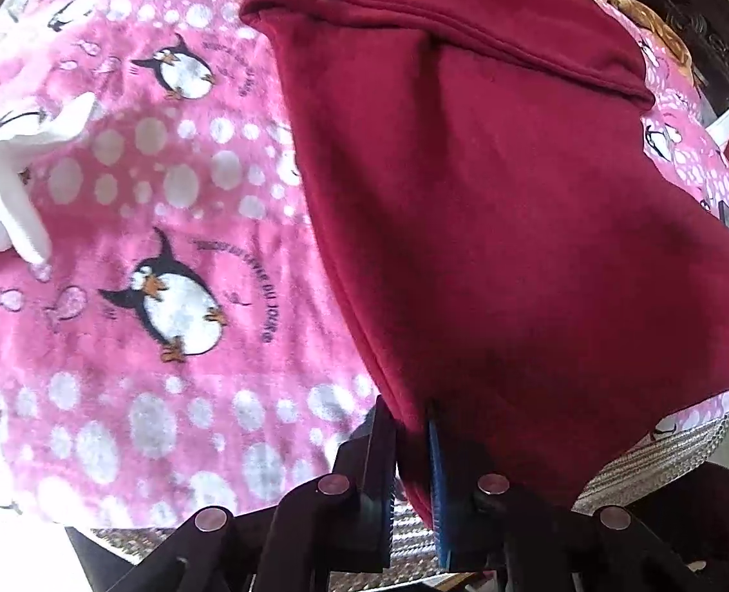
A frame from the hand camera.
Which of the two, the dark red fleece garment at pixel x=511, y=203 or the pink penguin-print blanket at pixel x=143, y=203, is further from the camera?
The dark red fleece garment.

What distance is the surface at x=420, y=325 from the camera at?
0.169 meters.

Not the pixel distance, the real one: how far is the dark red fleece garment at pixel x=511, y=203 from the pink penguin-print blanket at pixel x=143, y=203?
0.198 meters.

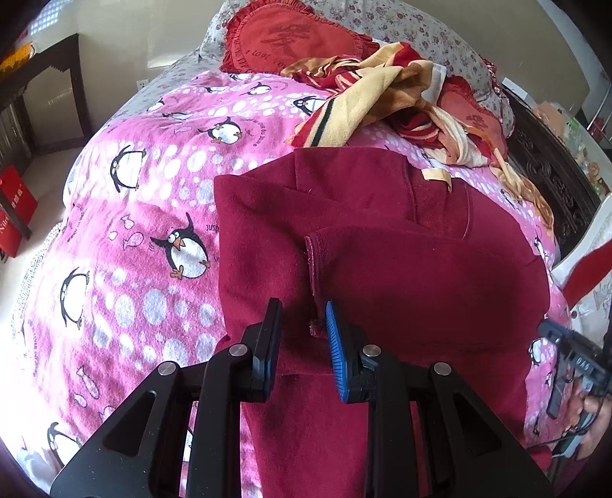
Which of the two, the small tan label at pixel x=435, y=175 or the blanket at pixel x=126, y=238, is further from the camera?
The small tan label.

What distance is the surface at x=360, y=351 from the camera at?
0.079 meters.

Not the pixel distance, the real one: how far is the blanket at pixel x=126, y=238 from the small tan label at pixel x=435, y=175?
0.304 meters.

